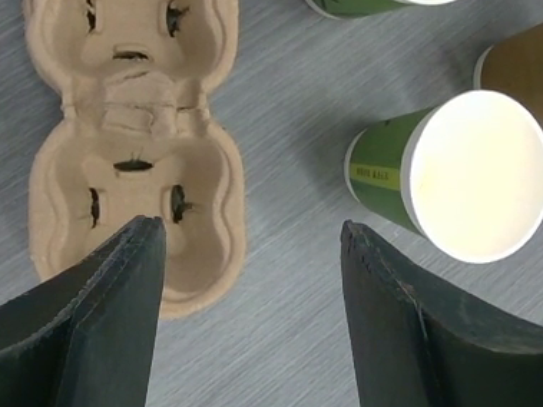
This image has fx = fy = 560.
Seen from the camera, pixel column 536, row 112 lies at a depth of 35.0 cm.
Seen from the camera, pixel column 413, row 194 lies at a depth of 28.1 cm.
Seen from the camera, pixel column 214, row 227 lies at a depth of 29.4 cm.
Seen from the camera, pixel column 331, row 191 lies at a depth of 38.7 cm.
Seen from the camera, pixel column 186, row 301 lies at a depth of 28.8 cm.
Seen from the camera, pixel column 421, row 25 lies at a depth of 39.4 cm.
